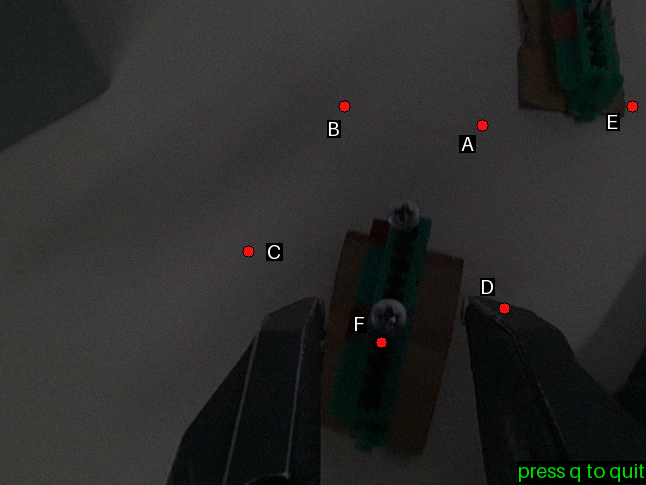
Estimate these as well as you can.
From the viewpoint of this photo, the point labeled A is 14.6 cm away.
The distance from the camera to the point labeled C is 13.5 cm.
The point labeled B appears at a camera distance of 15.0 cm.
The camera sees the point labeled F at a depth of 10.8 cm.
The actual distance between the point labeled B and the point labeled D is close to 7.6 cm.
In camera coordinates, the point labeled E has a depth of 14.6 cm.
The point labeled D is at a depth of 9.5 cm.
